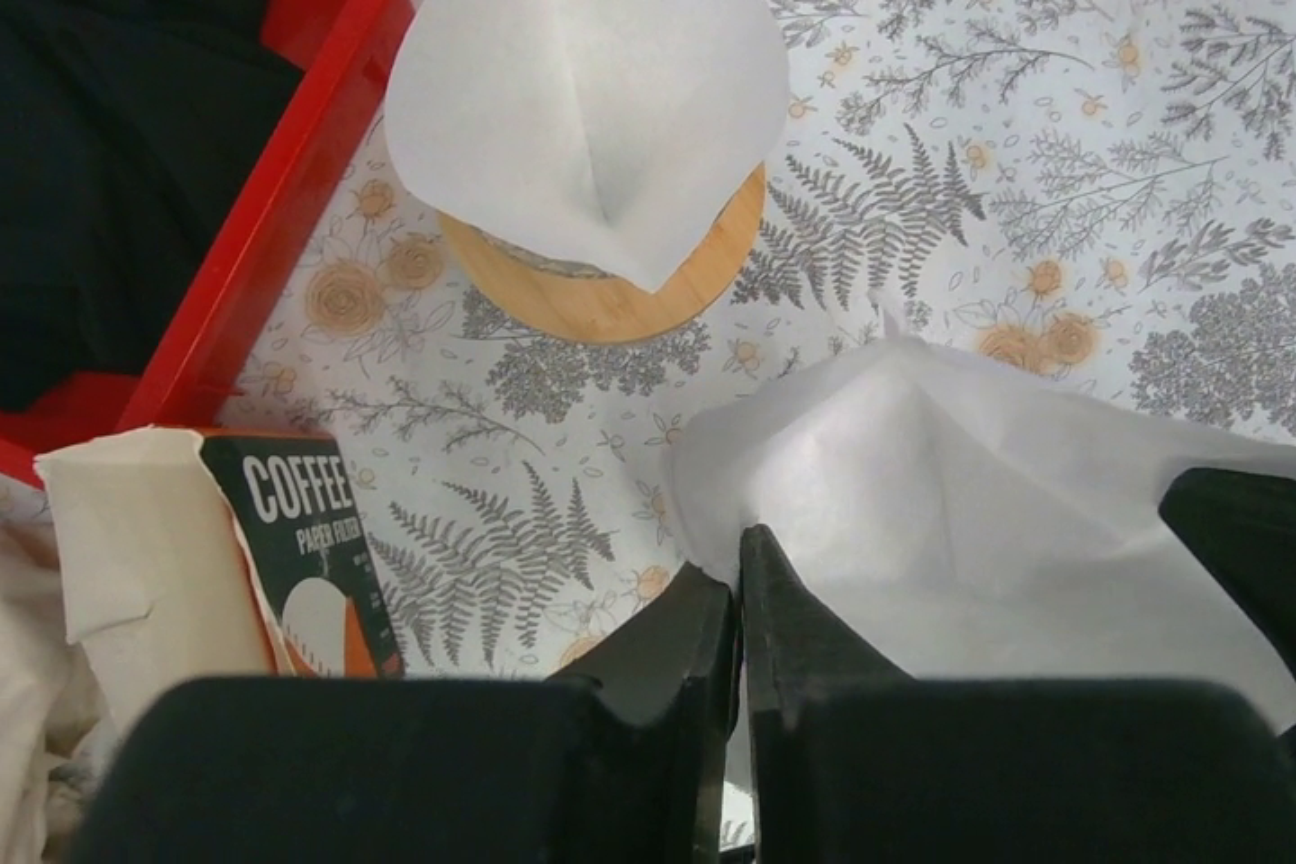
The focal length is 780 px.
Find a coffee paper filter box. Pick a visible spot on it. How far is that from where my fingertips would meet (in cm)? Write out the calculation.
Where the fingertips would meet: at (741, 538), depth ≈ 14.9 cm
Coffee paper filter box: at (216, 562), depth ≈ 29.7 cm
Forward = object depth − fingertip depth = 29.7 − 14.9 = 14.8 cm
Right of the fingertips ≈ -20.5 cm
Down from the fingertips ≈ 2.9 cm
Total distance = √(forward² + right² + down²) = √(14.8² + (-20.5)² + 2.9²) = 25.4 cm
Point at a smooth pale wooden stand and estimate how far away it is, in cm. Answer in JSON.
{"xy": [603, 310], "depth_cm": 27.7}
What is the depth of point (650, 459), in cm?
42.3
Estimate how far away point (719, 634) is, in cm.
9.1
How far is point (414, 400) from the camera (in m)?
0.407
